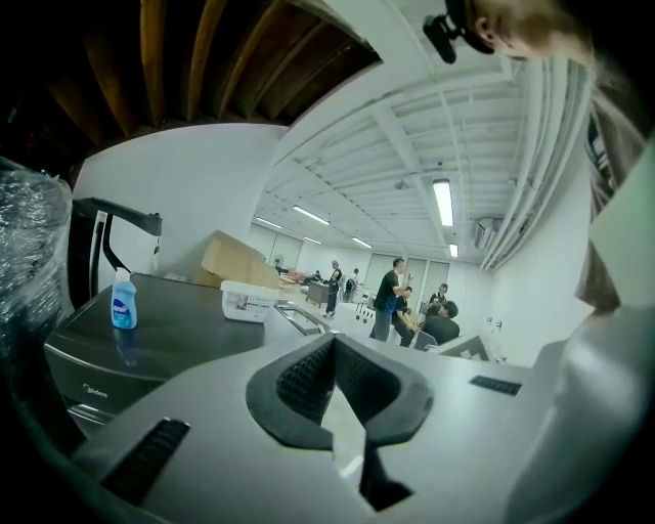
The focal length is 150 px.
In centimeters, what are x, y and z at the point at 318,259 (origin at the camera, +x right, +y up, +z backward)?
(-39.5, 0.2, -555.3)

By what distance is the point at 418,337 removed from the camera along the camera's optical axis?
190.2 cm

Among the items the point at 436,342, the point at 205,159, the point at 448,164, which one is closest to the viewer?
the point at 205,159

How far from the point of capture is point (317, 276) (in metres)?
5.222

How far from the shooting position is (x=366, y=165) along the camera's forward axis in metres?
2.008

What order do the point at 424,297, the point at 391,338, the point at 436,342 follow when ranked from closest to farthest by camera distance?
1. the point at 436,342
2. the point at 391,338
3. the point at 424,297

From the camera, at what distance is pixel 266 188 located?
3.647 meters

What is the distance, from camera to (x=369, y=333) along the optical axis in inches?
118.48

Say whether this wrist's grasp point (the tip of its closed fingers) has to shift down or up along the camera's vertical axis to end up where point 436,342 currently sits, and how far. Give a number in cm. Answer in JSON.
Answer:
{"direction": "down", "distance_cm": 105.1}

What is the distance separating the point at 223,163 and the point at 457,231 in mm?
4285

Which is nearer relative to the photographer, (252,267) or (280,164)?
(252,267)

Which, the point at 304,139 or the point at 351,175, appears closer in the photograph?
the point at 304,139

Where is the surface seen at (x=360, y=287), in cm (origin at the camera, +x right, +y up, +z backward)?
(99.6, -88.7, -484.4)

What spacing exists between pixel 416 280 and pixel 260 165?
5.266 metres

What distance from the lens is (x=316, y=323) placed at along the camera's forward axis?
4.209ft

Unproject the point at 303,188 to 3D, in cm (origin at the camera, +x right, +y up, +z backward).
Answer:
(-58.4, 157.5, -322.7)

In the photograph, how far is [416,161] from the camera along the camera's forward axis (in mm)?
1473

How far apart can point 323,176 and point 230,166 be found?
1748 millimetres

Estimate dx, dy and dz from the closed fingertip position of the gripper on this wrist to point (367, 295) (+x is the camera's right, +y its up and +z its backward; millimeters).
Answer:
(1208, -1089, -4652)

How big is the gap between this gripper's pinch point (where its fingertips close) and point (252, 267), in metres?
1.054

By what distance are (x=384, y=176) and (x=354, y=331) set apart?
10.205 ft

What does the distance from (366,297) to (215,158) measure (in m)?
4.804

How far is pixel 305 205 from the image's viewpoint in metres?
4.118

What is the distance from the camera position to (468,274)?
3.920 m

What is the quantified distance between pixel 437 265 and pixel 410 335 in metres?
3.083

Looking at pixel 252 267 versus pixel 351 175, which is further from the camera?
pixel 351 175

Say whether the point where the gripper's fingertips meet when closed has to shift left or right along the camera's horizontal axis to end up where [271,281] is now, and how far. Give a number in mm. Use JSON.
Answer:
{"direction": "left", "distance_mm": 429}
